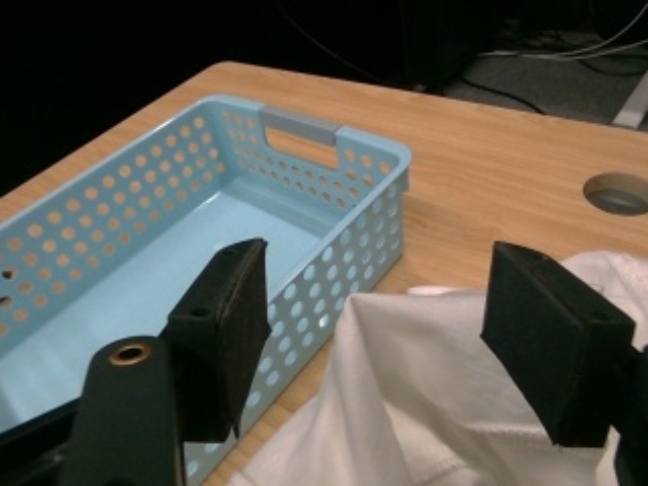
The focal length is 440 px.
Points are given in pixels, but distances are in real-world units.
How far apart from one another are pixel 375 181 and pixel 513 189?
125mm

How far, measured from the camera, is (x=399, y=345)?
0.142m

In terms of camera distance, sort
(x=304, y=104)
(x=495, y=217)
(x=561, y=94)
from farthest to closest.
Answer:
(x=561, y=94) > (x=304, y=104) > (x=495, y=217)

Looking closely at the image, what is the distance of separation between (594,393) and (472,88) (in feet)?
5.711

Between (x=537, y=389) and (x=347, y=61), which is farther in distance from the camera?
(x=347, y=61)

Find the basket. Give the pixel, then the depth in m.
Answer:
[335,132], 0.300 m

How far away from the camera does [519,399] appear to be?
12.3 cm

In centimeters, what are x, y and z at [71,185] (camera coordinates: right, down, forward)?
(-18.0, -4.1, 31.9)

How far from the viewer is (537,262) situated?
3.44 inches

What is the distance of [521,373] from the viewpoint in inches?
3.33

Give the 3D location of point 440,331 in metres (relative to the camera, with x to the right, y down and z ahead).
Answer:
(0.035, 0.026, 0.131)

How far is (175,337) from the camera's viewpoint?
6.9 centimetres

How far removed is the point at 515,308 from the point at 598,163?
0.326 metres

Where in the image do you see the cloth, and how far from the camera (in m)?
(416, 426), 0.143 m

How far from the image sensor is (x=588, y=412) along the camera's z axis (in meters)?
0.070

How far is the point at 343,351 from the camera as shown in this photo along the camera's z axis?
0.133 m

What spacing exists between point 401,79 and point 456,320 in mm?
1508

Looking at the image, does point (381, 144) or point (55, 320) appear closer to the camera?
point (381, 144)

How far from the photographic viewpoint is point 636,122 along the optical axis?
49.74 inches
